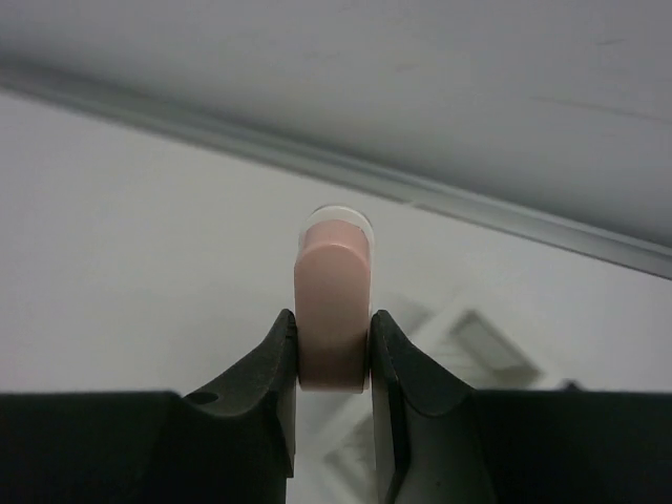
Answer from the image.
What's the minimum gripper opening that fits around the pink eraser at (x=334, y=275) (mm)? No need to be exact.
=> 22 millimeters
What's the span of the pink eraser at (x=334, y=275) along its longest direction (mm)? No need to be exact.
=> 59 millimeters
